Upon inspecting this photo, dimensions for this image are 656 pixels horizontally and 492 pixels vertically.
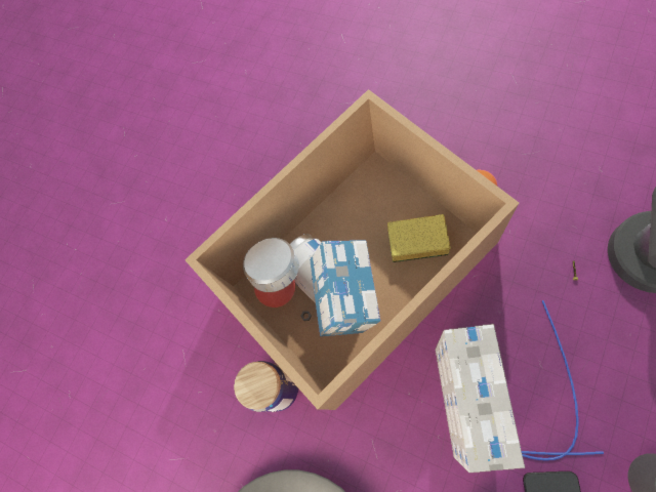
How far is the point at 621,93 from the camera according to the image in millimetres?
890

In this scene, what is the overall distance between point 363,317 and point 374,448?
0.793 feet

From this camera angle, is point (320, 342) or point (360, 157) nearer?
point (320, 342)

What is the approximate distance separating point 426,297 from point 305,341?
26.3 cm

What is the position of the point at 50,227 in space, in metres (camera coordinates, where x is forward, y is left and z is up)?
(0.995, 0.577, 0.039)

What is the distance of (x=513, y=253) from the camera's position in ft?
2.710

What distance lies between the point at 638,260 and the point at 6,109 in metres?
1.342

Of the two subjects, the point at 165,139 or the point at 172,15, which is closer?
the point at 165,139

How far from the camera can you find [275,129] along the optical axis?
98.5cm

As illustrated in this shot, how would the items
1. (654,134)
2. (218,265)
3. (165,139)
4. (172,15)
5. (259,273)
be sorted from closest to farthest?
(259,273), (218,265), (654,134), (165,139), (172,15)

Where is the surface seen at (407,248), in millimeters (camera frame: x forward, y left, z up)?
(818, -136, -4)

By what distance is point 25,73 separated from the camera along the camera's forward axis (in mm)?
1150

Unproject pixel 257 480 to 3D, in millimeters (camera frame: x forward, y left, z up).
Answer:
(750, 110, -367)

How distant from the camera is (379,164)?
0.918 m

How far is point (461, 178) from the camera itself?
0.731 meters

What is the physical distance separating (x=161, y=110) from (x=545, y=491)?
3.313ft

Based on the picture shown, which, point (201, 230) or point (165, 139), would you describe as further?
point (165, 139)

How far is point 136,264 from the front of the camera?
36.77 inches

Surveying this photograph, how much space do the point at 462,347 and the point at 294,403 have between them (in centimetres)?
33.5

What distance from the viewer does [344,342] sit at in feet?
2.686

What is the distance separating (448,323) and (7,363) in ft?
2.703

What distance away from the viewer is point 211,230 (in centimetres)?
93.3

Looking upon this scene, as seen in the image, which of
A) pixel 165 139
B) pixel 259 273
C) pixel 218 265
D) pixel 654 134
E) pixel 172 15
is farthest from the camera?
pixel 172 15
